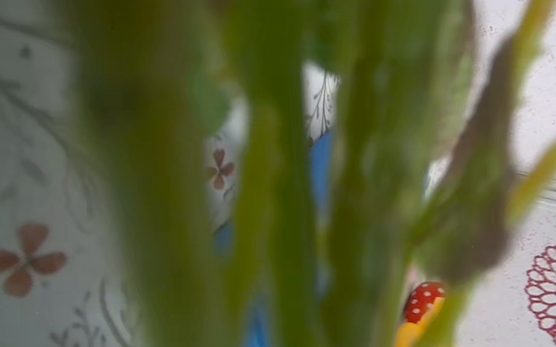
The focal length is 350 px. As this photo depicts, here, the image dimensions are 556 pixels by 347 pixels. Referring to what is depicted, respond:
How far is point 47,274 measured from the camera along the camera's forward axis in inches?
3.07

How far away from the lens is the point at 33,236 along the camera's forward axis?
74 mm

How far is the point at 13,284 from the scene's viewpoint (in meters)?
0.07

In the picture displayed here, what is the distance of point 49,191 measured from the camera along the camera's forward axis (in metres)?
0.07

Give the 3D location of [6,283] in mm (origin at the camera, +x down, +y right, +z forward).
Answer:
(20, -49, 73)

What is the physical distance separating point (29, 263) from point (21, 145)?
2.2cm

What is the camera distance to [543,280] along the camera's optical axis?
0.56m

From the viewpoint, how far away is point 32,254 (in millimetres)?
75

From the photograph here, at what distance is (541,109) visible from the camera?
50.4 centimetres

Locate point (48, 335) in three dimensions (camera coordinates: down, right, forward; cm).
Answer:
(3.2, -4.7, 8.1)

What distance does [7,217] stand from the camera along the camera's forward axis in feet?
0.23

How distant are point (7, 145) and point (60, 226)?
0.02m

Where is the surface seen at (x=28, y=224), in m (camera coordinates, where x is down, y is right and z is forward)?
(0.009, -0.046, 0.073)

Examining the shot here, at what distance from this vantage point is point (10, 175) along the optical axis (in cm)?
7.0
